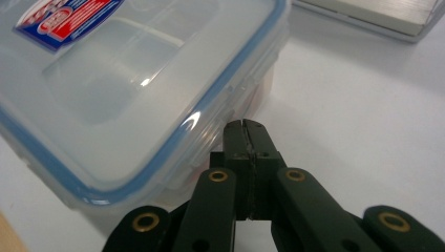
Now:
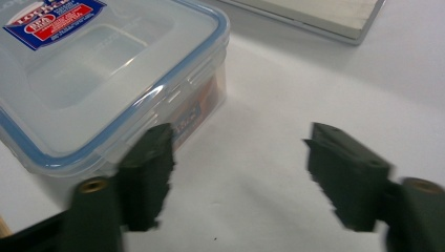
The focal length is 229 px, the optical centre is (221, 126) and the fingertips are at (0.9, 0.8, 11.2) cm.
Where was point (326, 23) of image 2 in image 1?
[379, 17]
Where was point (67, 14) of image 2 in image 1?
[86, 5]
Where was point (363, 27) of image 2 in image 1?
[427, 23]
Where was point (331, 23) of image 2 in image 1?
[385, 17]
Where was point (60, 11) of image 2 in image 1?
[76, 2]
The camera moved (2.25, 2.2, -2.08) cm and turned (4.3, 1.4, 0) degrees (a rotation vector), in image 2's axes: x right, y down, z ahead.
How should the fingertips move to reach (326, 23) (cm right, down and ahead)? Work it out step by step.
In image 1: (379, 17)
Lens distortion: small
Corrected for the turn = (379, 17) rotated by (-4.3, -1.4, 0) degrees = (366, 39)
Parallax in x = 366 - 326 = 40 px
Pixels from centre = 366 - 221 = 145 px
Depth = (focal length × move right - pixels from centre × move ahead) / parallax = (229 × 2.25 - 145 × (-2.08)) / 40 = (515.25 - (-301.6)) / 40 = 816.85 / 40 = 20.4 cm
Right of the camera ≈ 9.5 cm
Down from the camera ≈ -9.3 cm
Offset = (right, down, depth) - fingertips = (9.5, -9.3, 20.4) - (0.9, 0.8, 11.2) = (8.6, -10.1, 9.2) cm
Would the fingertips close on that exact spot? no
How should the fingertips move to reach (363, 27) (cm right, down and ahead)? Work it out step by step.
In image 1: (427, 23)
Lens distortion: small
Corrected for the turn = (427, 23) rotated by (-4.3, -1.4, 0) degrees = (411, 45)
Parallax in x = 411 - 363 = 48 px
Pixels from centre = 411 - 221 = 190 px
Depth = (focal length × move right - pixels from centre × move ahead) / parallax = (229 × 2.25 - 190 × (-2.08)) / 48 = (515.25 - (-395.2)) / 48 = 910.45 / 48 = 19.0 cm
Right of the camera ≈ 12.0 cm
Down from the camera ≈ -8.3 cm
Offset = (right, down, depth) - fingertips = (12.0, -8.3, 19.0) - (0.9, 0.8, 11.2) = (11.1, -9.1, 7.8) cm
Would the fingertips close on that exact spot? no
